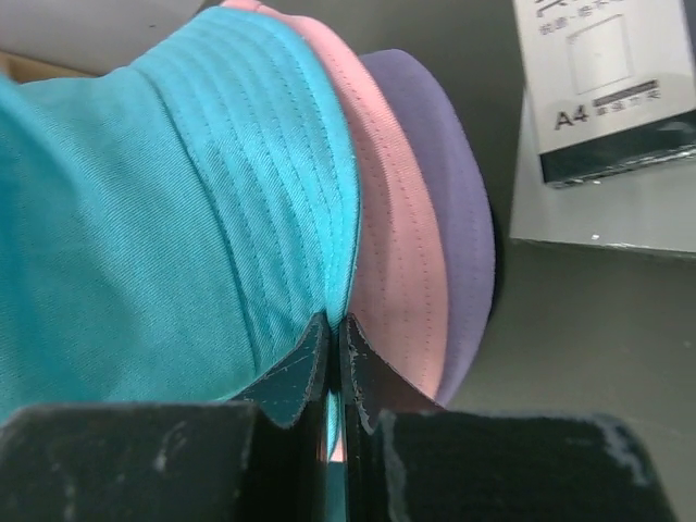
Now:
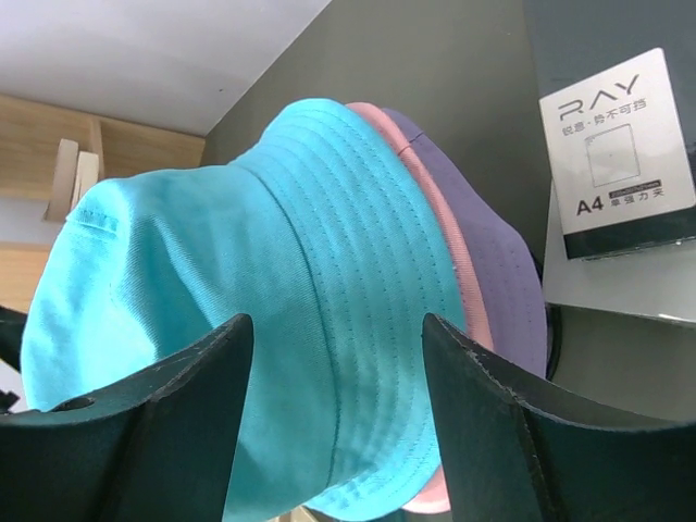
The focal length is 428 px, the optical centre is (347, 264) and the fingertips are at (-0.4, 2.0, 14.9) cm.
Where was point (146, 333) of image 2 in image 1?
out of view
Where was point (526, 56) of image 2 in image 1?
out of view
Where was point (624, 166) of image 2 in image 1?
[614, 67]
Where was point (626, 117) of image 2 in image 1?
[619, 7]
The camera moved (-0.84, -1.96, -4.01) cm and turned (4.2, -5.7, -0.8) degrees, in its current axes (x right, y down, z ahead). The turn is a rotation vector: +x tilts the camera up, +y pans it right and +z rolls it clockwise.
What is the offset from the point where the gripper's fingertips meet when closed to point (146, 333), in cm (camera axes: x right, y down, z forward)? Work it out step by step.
In image 1: out of view, so can't triangulate
Depth ~ 15.1 cm
Right of the camera = (x - centre x) * depth / focal length = (146 - 347) * 15.1 / 428 = -7.1 cm
Down from the camera = (y - centre y) * depth / focal length = (333 - 264) * 15.1 / 428 = 2.4 cm
From the fingertips = (right, down, depth) - fingertips = (-7.1, 2.4, 15.1) - (-0.4, 2.0, 14.9) = (-6.7, 0.4, 0.2) cm
Between the fingers? no
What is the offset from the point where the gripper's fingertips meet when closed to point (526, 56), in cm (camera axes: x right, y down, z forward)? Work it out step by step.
In image 1: out of view, so can't triangulate
Depth ~ 29.5 cm
Right of the camera ~ 12.5 cm
Down from the camera ~ -14.6 cm
From the fingertips = (right, down, depth) - fingertips = (12.5, -14.6, 29.5) - (-0.4, 2.0, 14.9) = (12.9, -16.6, 14.6) cm
Between the fingers? no
